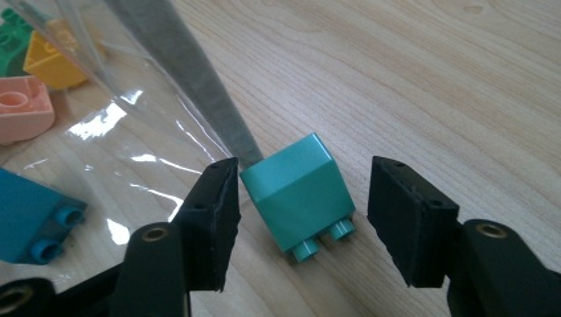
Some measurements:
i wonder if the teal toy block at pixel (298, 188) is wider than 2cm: yes
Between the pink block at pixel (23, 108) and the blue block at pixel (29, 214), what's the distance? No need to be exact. 7cm
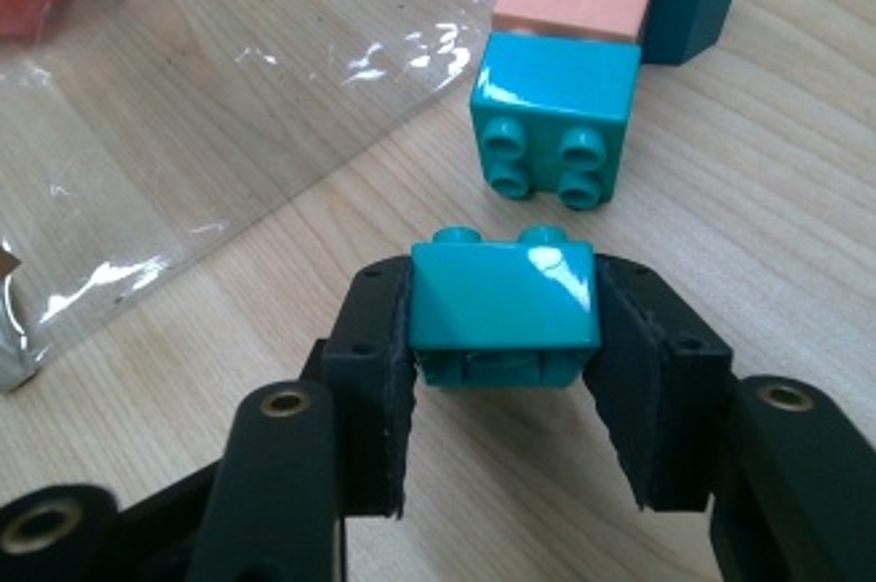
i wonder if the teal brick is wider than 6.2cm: no
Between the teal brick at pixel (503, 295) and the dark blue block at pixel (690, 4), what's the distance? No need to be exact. 9cm
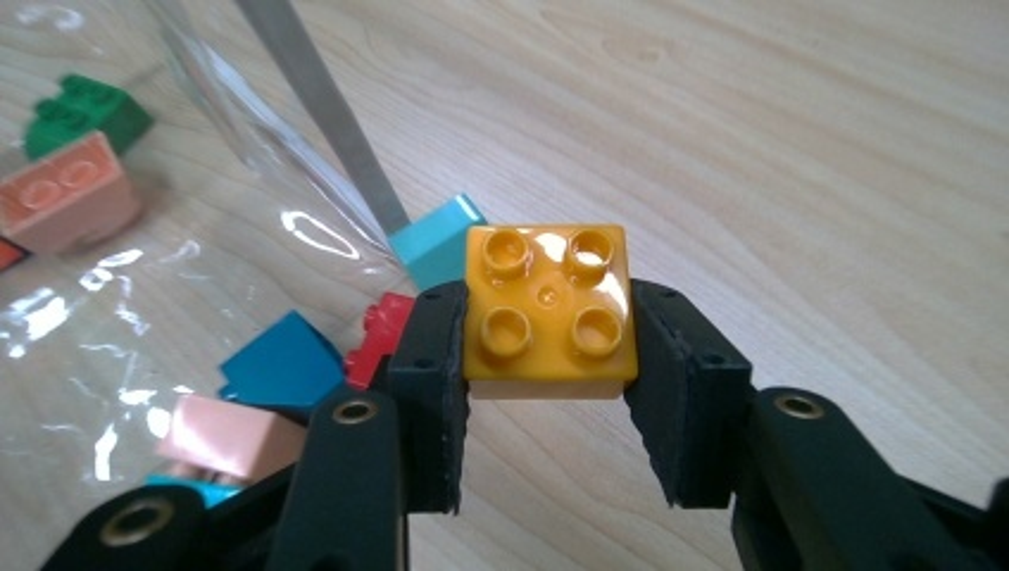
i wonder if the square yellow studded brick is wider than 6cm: no
